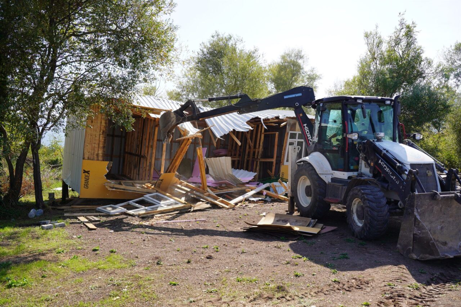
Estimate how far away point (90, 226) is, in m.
8.031
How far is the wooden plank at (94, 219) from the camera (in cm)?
885.9
